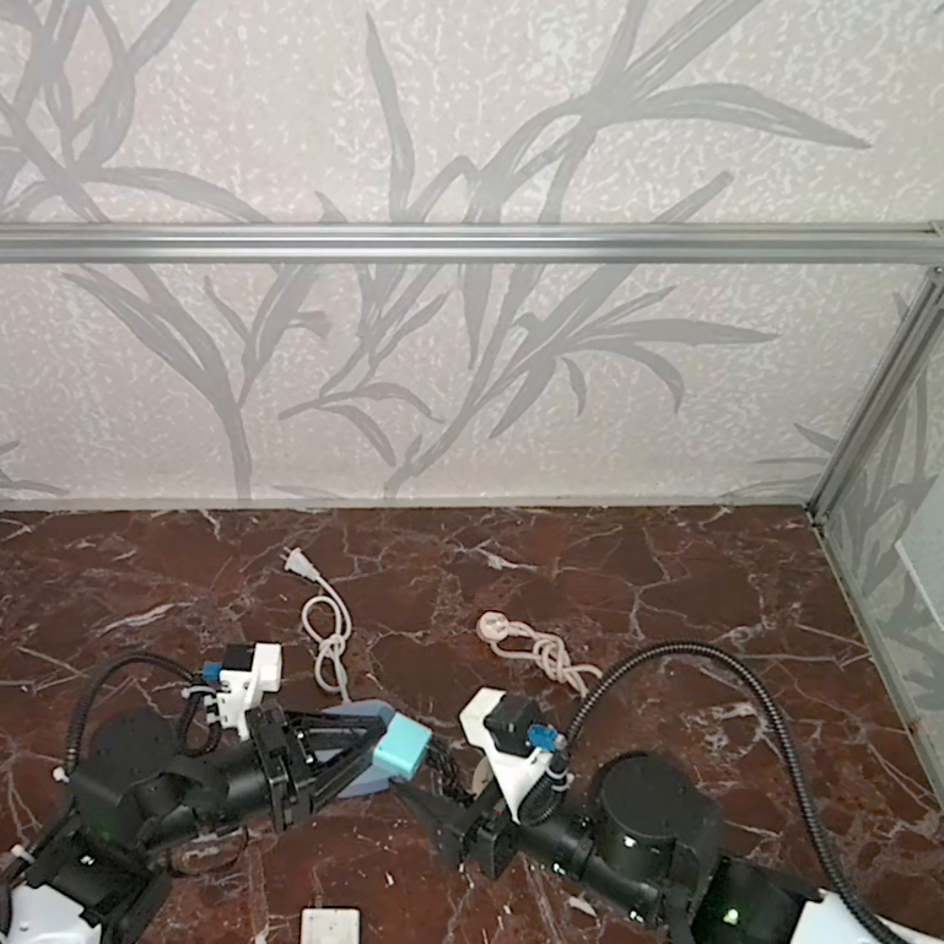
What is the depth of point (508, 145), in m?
0.914
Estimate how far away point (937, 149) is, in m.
0.914
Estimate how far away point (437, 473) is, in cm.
124.7
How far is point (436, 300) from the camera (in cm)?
105.5
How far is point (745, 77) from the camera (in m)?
0.869
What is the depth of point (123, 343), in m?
1.086
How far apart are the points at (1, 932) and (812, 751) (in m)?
0.855
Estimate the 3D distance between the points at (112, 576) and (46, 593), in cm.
8.4
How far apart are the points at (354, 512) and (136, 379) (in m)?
0.335
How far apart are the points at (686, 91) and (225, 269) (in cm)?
50.4
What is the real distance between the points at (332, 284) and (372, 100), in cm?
20.3
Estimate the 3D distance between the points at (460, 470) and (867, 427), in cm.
51.8
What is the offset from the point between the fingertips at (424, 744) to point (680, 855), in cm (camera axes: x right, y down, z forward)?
14.3, 3.8, -16.7
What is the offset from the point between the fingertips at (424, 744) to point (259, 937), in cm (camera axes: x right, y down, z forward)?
-14.7, 21.3, 15.7
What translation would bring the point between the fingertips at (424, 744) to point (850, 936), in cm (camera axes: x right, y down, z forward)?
23.6, 8.0, -18.3
